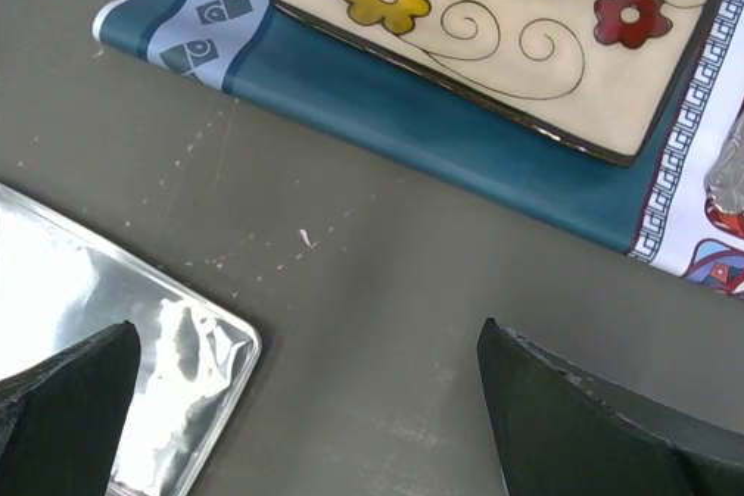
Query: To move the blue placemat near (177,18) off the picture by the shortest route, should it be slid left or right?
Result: left
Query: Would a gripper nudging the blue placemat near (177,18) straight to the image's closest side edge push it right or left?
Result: left
